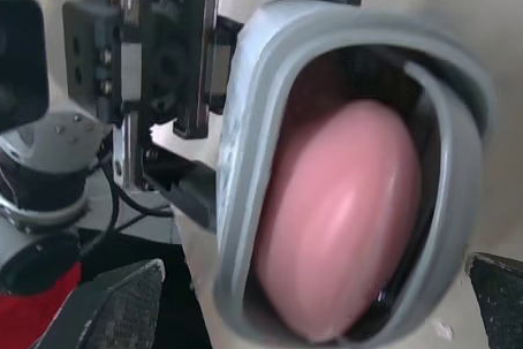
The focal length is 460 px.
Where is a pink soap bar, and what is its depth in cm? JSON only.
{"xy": [336, 219], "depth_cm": 7.0}
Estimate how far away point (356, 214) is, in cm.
6.9
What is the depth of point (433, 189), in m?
0.074
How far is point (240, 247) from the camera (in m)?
0.083
